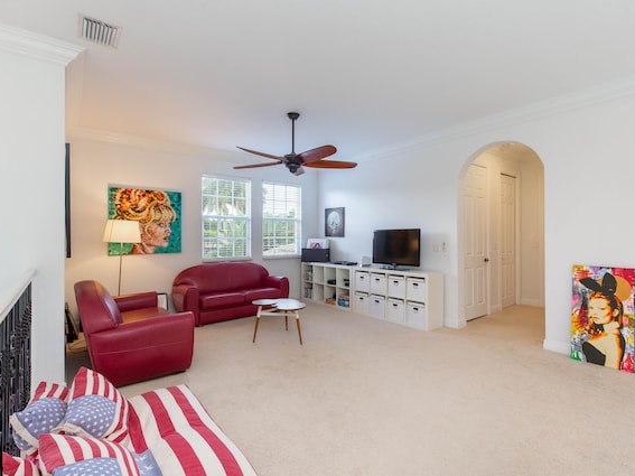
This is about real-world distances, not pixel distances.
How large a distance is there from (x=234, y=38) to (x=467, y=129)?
3.10 metres

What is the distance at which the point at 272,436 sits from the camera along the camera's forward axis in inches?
84.6

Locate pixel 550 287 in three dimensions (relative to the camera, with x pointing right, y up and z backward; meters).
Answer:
(2.55, -0.54, -3.64)

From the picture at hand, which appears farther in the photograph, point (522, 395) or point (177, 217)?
point (177, 217)

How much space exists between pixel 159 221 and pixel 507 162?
5.78 metres

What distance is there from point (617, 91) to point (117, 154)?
19.3ft

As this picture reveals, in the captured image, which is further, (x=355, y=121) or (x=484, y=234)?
(x=484, y=234)

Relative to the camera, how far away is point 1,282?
7.80 ft

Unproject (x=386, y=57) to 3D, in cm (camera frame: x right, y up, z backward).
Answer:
(56, 146, -273)

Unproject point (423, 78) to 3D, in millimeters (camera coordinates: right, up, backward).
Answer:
(979, 1460, -3080)

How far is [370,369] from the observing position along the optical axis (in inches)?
125

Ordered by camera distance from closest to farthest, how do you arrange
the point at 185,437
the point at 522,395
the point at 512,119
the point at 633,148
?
the point at 185,437 → the point at 522,395 → the point at 633,148 → the point at 512,119

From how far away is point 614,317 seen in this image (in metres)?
3.13

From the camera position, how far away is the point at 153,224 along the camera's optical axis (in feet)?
16.5

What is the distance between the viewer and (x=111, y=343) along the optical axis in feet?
9.10

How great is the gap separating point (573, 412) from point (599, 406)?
0.27m

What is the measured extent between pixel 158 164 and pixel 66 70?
2.30 metres

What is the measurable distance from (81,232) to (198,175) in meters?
1.80

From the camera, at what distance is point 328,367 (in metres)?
3.22

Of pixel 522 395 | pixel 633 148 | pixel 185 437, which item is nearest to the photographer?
pixel 185 437

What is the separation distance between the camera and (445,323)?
4.65m

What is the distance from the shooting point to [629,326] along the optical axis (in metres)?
3.04

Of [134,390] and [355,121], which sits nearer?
[134,390]
